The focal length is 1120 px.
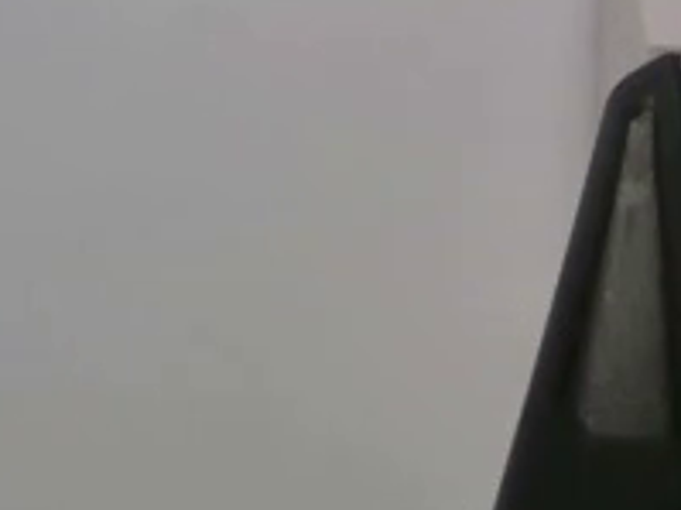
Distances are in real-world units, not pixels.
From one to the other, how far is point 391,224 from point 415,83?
112 mm

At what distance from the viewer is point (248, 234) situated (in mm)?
799

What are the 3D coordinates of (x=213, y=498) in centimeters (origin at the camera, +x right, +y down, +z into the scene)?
(-9.7, 19.6, 97.8)

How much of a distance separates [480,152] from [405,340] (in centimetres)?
17.5

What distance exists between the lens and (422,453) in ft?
3.010

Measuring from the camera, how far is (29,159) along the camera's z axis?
0.781m

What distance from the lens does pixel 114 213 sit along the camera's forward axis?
2.624 feet

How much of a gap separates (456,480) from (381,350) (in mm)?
156

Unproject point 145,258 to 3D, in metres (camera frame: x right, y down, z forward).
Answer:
(-0.130, 0.000, 0.822)

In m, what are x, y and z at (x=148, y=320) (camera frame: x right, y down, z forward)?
(-0.132, 0.044, 0.857)

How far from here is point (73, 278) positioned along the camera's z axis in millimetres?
841

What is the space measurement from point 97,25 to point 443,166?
0.228m

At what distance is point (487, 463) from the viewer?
2.896 ft

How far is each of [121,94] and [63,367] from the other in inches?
9.83

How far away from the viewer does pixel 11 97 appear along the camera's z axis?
754 millimetres

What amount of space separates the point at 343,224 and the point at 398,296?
71 millimetres

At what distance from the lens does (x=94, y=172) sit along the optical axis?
0.781 meters

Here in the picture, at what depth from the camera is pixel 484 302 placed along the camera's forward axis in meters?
0.808
